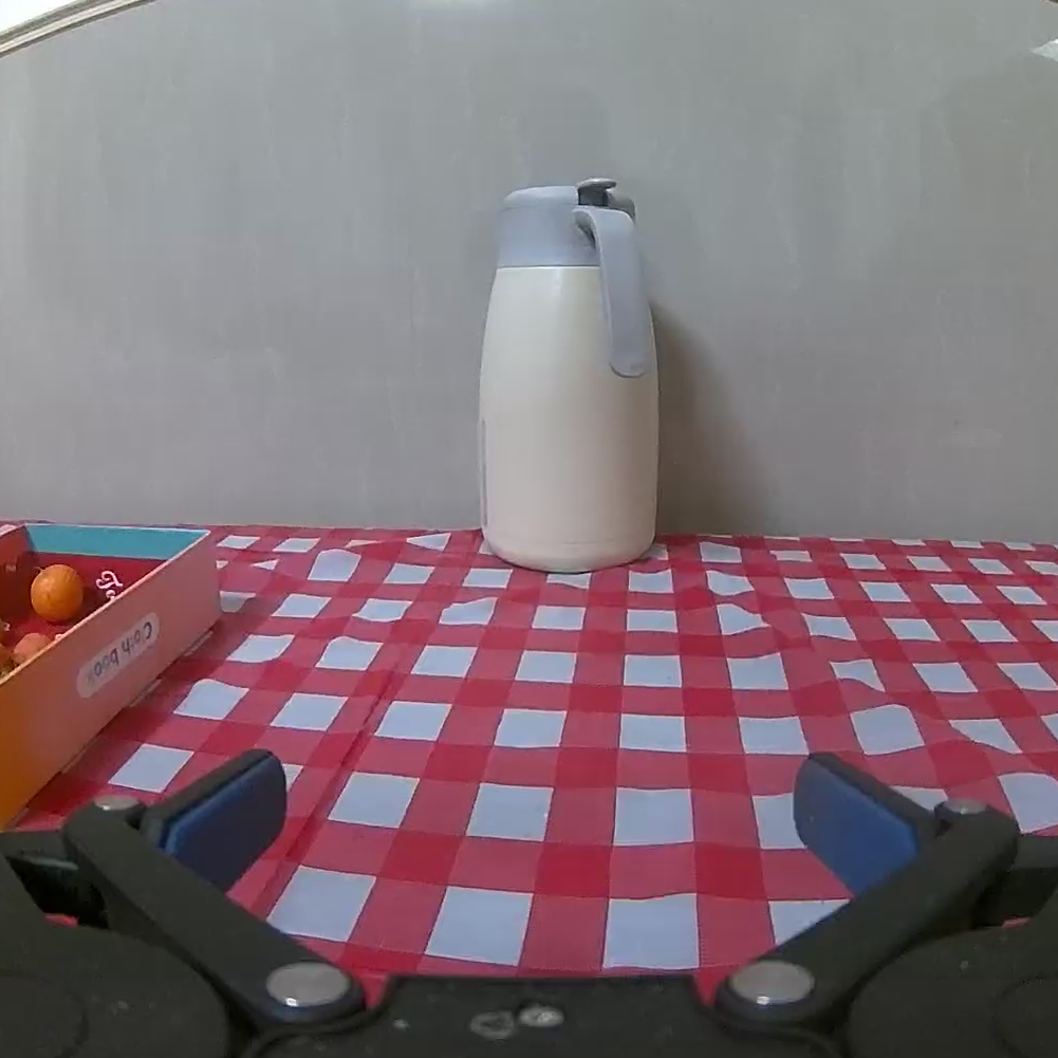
Tell me the width of the cream thermos jug at (571, 395) in the real world. 4.7 inches
Need to know how long the cream thermos jug at (571, 395) is before moving on. 10.2 inches
Please tell me the depth of the cream thermos jug at (571, 395) as seen from the camera. 19.7 inches
Please tell me the depth of the box at (24, 702) as seen from the camera. 11.0 inches
